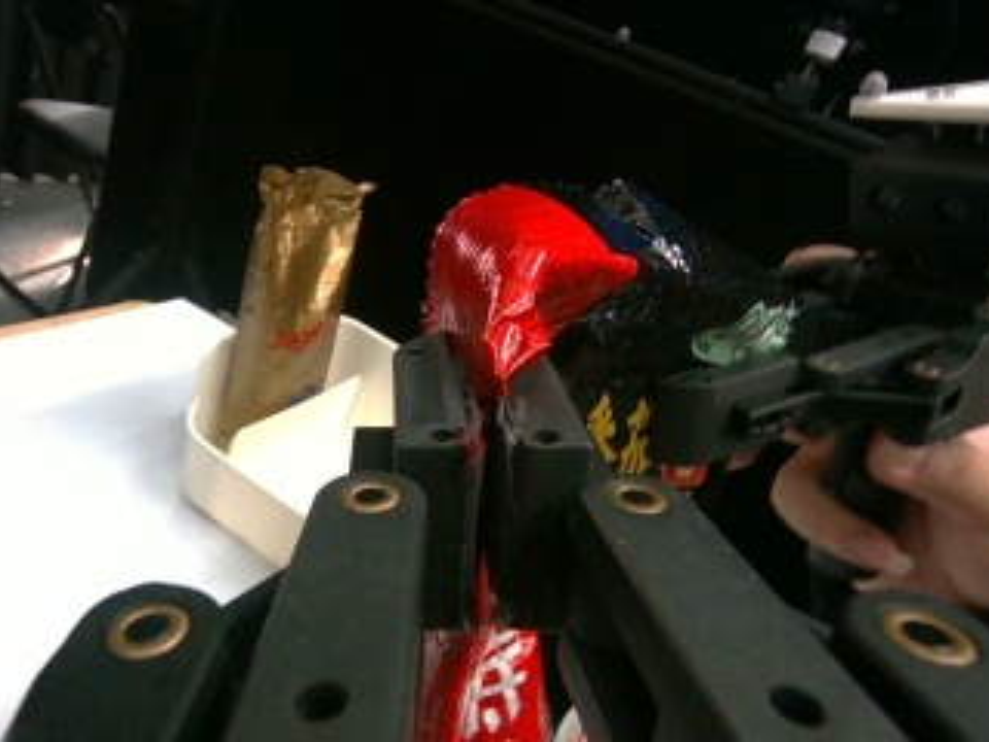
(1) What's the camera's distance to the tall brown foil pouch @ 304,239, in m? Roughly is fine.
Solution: 0.37
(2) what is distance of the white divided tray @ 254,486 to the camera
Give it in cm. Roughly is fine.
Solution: 34
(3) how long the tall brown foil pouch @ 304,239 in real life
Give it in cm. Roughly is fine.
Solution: 14
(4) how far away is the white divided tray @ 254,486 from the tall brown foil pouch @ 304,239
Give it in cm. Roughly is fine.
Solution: 14
